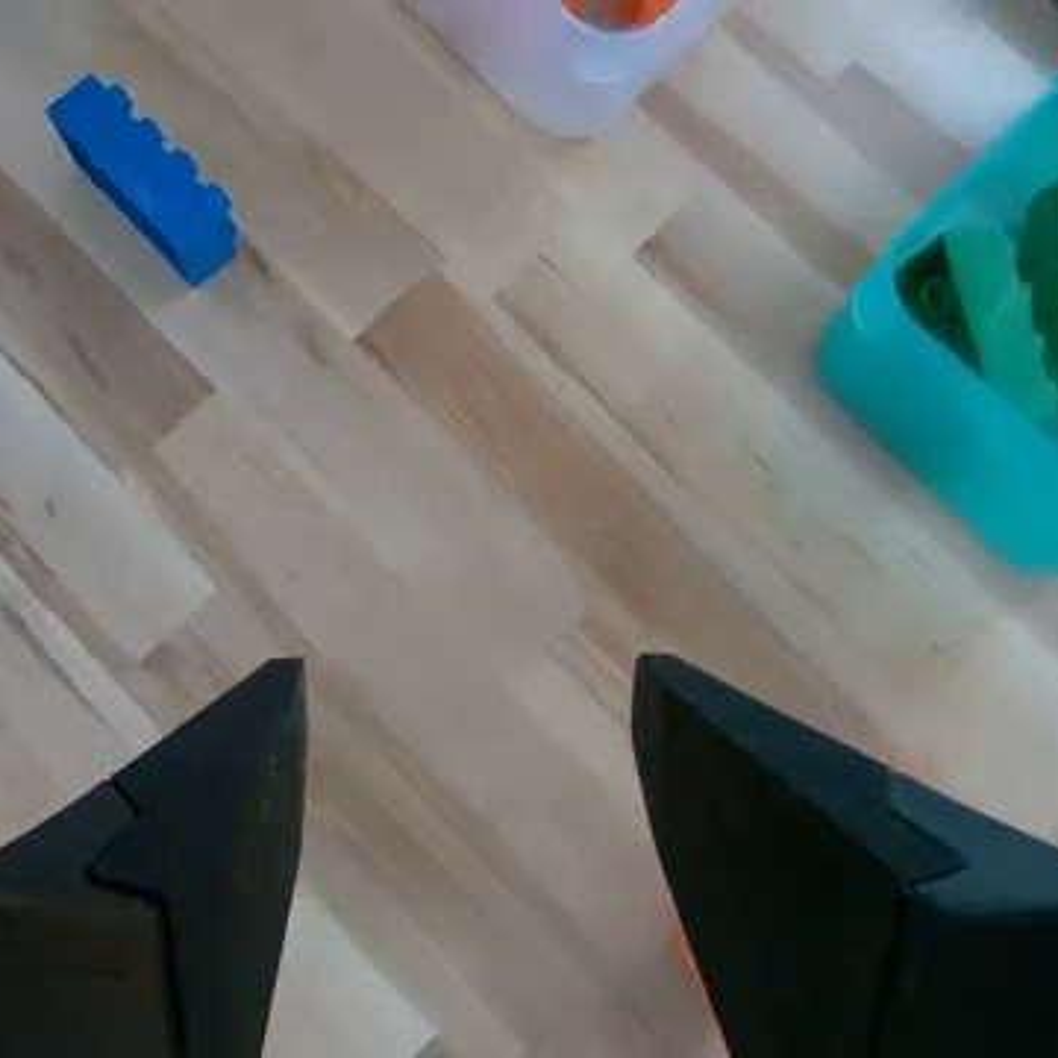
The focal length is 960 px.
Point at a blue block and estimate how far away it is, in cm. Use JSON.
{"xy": [142, 171], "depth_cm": 29.6}
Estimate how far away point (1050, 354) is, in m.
0.303
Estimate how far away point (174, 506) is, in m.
0.309
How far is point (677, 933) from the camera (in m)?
0.292
